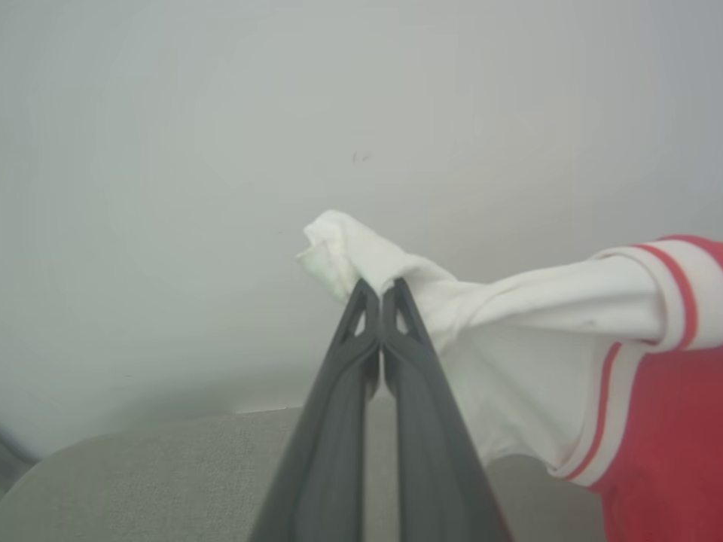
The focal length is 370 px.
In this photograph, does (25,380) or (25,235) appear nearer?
(25,235)

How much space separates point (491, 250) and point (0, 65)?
2.010 ft

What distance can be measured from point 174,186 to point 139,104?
0.096 meters

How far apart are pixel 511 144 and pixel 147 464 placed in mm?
528

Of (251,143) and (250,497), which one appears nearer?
(250,497)

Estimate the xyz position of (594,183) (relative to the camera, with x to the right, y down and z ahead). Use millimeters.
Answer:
(308, -116, 454)

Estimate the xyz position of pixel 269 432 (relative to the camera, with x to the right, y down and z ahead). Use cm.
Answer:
(-9.8, 17.3, 40.8)

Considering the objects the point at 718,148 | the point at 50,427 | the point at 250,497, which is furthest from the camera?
the point at 50,427

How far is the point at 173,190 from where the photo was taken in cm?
47.0

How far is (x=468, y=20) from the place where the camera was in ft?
1.191

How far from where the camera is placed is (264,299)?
1.839 feet

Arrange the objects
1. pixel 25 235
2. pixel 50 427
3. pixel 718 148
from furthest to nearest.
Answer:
1. pixel 50 427
2. pixel 25 235
3. pixel 718 148

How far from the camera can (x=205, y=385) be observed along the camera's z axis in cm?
60.0

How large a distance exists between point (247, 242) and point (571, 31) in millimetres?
461

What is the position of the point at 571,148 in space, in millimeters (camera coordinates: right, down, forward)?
(262, -154, 431)

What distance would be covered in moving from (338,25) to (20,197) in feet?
1.464

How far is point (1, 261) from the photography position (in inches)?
20.90

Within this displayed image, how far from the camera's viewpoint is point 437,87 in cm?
39.9

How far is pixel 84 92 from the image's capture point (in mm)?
411

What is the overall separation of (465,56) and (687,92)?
28.1 centimetres

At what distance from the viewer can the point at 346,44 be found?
38.0cm

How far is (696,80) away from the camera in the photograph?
1.257 feet
